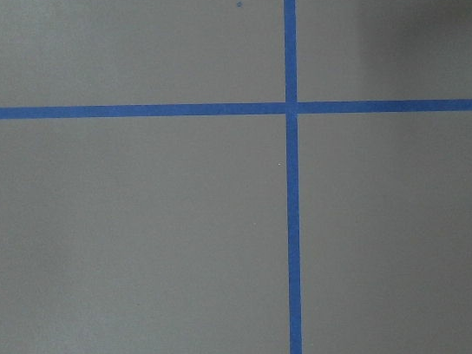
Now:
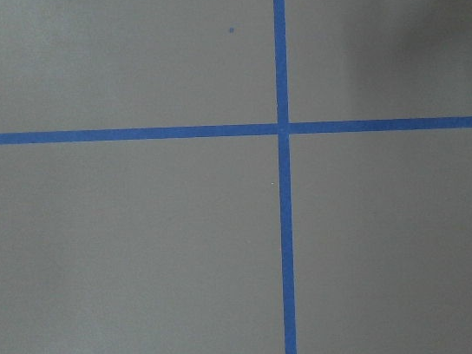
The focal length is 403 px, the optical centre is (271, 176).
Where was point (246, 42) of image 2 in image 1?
[255, 17]
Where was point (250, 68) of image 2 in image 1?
[258, 44]
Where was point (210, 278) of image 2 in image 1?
[214, 261]
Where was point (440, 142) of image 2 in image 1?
[453, 125]
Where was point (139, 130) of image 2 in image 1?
[142, 107]
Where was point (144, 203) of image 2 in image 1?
[146, 182]
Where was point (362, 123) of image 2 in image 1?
[373, 104]
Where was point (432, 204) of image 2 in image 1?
[443, 188]
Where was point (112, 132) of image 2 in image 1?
[114, 108]
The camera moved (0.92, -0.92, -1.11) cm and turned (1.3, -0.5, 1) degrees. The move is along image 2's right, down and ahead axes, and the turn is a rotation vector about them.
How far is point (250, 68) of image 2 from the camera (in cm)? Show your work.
In image 1: (258, 44)
Lens distortion: small
Without the rotation = (258, 44) rotated by (-1.3, 0.5, -1) degrees = (259, 54)
Shift in y = 54 - 68 = -14 px
Pixels from centre = 54 - 176 = -122 px
Depth = (focal length * move down - pixels from centre * move ahead) / shift = (403 * (-0.92) - (-122) * (-1.11)) / (-14) = (-370.76 - 135.42) / (-14) = -506.18 / (-14) = 36.2 cm
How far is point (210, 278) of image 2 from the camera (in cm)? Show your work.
In image 1: (214, 261)
Lens distortion: small
Without the rotation = (214, 261) rotated by (-1.3, 0.5, -1) degrees = (219, 271)
Shift in x = 219 - 210 = 9 px, too small to triangulate
Depth by eye: about 36.3 cm
